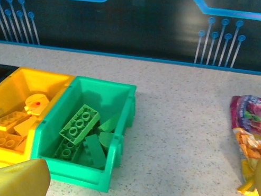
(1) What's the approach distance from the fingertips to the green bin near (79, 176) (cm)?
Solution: 14.1 centimetres.
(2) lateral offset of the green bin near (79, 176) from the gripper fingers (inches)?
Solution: 3.9 inches to the left.
